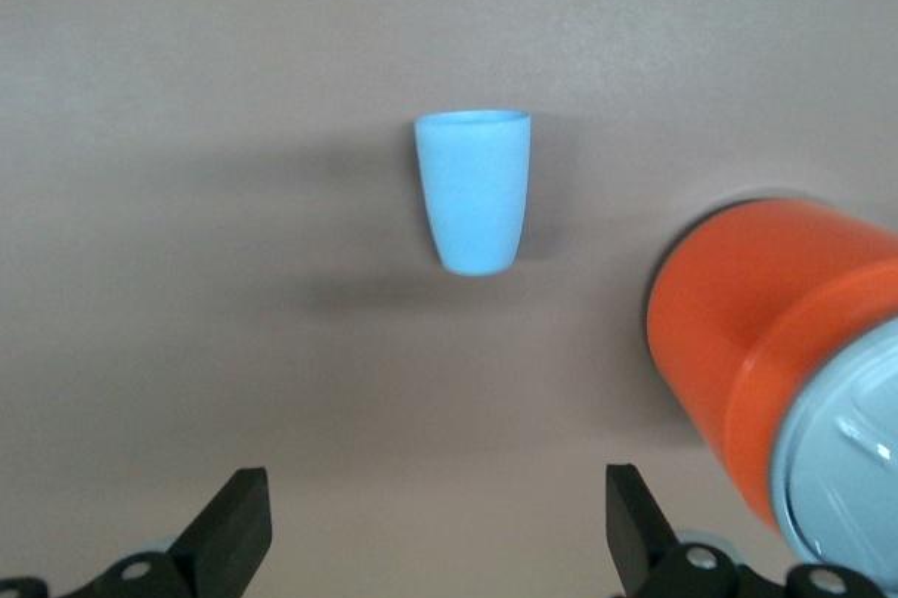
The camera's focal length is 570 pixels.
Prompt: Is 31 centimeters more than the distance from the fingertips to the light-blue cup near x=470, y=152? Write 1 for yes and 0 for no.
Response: 1

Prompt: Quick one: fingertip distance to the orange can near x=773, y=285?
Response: I estimate 0.228 meters.

